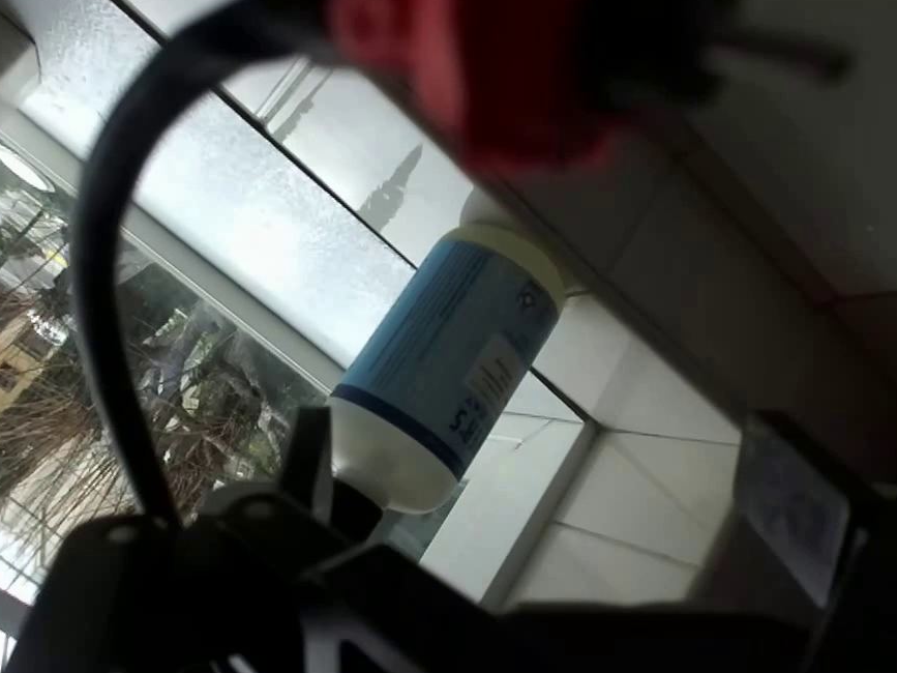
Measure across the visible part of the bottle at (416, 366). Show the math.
Actual size ≈ 6.3 cm
Edge pixels: (371, 336), (495, 420)
Size in pixels = √((495 - 371)² + (420 - 336)²) = 150 px
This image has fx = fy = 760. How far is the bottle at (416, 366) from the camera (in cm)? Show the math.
Distance from the camera = focal length × actual size / size in pixels = 760 × 6.3 / 150 = 31.9 cm
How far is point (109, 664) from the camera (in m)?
0.084
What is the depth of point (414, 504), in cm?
31.0
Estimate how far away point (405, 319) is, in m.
0.319
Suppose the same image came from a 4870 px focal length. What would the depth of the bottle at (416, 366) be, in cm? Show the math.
Distance from the camera = focal length × actual size / size in pixels = 4870 × 6.3 / 150 = 204.5 cm
